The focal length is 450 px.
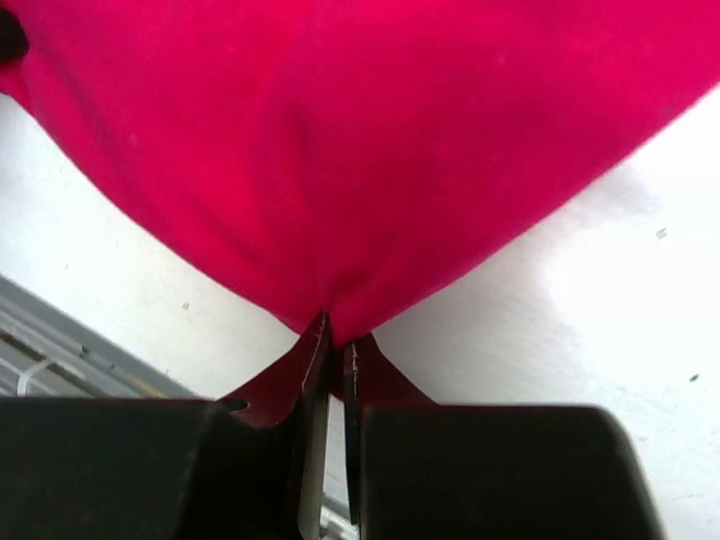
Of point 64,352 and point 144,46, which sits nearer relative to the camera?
point 144,46

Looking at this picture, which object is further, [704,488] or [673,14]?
[704,488]

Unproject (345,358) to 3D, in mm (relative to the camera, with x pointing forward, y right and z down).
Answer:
(102, -3, 20)

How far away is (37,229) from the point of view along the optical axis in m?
0.18

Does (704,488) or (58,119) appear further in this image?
(58,119)

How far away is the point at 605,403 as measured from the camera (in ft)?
0.44

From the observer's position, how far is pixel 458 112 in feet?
0.39

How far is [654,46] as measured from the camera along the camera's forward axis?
104 millimetres

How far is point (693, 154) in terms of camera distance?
110mm

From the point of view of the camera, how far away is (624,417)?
0.437ft

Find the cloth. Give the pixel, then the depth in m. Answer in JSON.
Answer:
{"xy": [360, 144], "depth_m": 0.126}

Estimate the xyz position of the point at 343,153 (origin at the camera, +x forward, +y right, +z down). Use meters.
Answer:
(0.127, -0.005, -0.033)

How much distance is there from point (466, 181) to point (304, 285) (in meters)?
0.06

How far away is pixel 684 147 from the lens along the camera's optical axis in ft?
0.36

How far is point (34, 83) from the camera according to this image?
0.514ft

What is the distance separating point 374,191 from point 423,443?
10.3 centimetres

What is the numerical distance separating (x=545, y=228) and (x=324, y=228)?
64 mm

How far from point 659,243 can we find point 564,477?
0.11 metres
